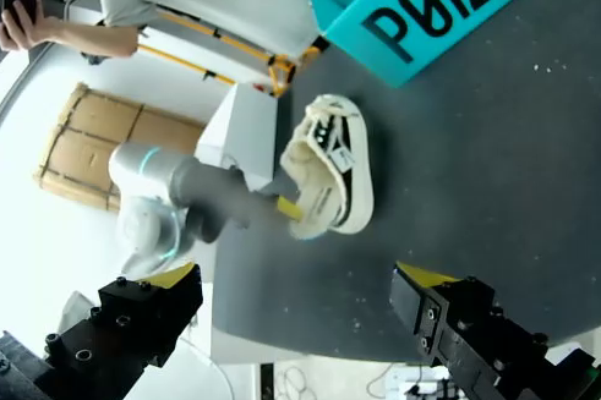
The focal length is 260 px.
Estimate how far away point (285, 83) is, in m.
2.445
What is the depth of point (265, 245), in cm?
58.5
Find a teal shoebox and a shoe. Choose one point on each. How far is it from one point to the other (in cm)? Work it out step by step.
Teal shoebox: at (424, 9), depth ≈ 25.4 cm
Shoe: at (326, 155), depth ≈ 35.4 cm
Offset in the image plane ≈ 22.6 cm
Depth offset = 35.4 - 25.4 = 10.0 cm
Total distance = √(offset in the image plane² + depth offset²) = √(22.6² + 10.0²) = 24.7 cm
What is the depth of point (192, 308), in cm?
9.6
